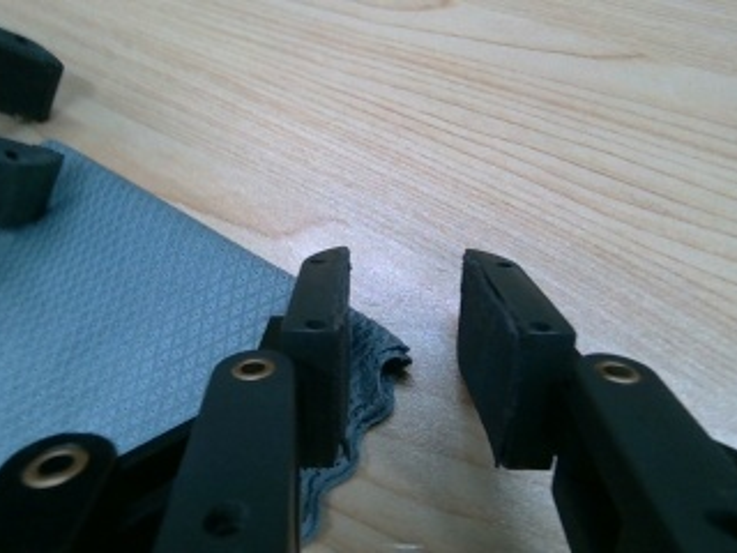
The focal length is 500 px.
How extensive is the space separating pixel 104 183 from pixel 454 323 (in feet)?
0.338

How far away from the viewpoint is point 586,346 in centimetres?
10.8

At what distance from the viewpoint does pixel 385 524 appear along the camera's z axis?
0.095 metres

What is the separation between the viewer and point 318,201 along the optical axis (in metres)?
0.134

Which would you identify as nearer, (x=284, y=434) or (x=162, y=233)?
(x=284, y=434)

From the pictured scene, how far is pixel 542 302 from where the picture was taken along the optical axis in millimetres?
76

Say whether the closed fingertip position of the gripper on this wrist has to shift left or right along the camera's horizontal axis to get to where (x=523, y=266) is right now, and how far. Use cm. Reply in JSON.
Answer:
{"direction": "right", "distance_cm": 2.9}

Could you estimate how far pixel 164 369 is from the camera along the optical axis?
101 millimetres

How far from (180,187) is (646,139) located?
0.129 metres

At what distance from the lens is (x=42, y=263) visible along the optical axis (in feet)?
0.418

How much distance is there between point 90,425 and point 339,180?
0.082 metres

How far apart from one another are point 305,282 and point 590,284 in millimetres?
70

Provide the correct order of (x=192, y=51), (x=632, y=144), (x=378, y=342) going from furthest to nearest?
(x=192, y=51) > (x=632, y=144) > (x=378, y=342)

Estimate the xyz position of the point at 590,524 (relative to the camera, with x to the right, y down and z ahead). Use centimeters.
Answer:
(2.8, 3.1, 6.3)

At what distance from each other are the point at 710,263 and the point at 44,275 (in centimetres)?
16.2

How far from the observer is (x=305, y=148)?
143 mm

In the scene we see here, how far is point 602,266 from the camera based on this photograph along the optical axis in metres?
0.118

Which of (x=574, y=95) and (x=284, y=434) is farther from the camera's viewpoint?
(x=574, y=95)

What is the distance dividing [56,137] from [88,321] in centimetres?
7.1

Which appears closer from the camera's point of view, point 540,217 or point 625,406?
point 625,406

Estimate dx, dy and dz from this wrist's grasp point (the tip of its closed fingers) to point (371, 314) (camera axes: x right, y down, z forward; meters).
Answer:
(-0.007, 0.002, 0.004)

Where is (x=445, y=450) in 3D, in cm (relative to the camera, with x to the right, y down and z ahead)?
(1.5, 3.5, 10.0)

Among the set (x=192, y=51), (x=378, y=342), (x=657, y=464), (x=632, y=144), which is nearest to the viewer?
(x=657, y=464)

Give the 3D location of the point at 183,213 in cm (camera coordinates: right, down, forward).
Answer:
(-4.9, -1.7, 13.2)

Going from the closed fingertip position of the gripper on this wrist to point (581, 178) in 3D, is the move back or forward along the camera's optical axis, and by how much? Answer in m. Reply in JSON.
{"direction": "forward", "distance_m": 0.018}

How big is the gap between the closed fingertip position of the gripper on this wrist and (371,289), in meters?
0.011

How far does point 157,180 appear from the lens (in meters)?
0.142
